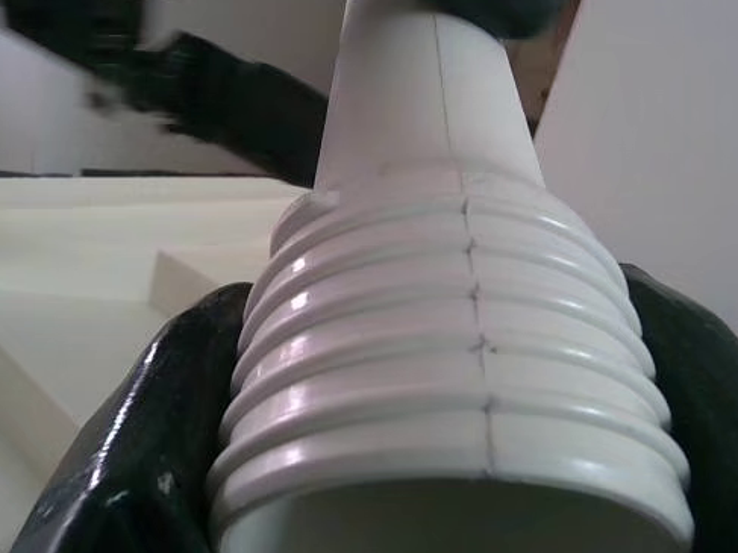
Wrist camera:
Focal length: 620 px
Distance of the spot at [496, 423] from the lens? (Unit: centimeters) 5.1 cm
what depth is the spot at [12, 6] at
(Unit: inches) 4.2 in
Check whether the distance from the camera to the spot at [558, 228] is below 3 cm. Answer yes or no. no
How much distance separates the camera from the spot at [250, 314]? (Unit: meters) 0.068 m
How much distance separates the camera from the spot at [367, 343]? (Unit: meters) 0.055 m
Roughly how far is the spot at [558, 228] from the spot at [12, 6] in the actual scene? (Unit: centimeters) 10.4 cm
